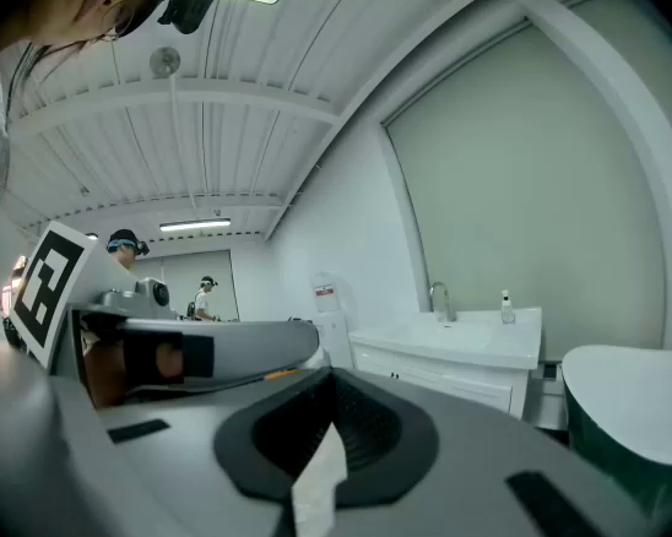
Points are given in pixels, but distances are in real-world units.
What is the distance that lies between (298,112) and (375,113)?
0.682 meters

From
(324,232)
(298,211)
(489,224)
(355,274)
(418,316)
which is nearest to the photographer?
(489,224)

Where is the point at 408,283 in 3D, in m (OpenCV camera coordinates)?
(0.549, 0.112, 1.322)

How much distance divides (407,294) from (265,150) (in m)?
2.245

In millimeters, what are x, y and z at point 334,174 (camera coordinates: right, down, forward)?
(-25, -1078, 1999)

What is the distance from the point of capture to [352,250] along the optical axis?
1.862m

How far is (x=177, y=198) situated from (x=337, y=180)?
97.77 inches

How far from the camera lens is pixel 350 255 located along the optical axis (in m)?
1.903

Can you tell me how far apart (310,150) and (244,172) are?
963 mm

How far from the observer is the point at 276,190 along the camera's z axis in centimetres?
293.1

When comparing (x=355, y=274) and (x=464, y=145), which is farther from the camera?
(x=355, y=274)

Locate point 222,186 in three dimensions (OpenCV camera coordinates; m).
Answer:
(-1.699, -1.239, 2.423)

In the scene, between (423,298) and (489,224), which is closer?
(489,224)

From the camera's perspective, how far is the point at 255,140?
69.94 inches

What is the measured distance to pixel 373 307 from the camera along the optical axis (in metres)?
1.680

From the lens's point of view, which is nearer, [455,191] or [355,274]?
[455,191]

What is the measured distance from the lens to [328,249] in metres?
2.254

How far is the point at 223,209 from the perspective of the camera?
3.009 metres

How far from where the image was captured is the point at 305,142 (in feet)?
6.585

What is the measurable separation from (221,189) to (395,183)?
2.537 m

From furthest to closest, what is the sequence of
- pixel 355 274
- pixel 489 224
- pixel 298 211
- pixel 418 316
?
pixel 298 211 → pixel 355 274 → pixel 418 316 → pixel 489 224

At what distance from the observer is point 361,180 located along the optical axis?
5.396 ft

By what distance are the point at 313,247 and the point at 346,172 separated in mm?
1122
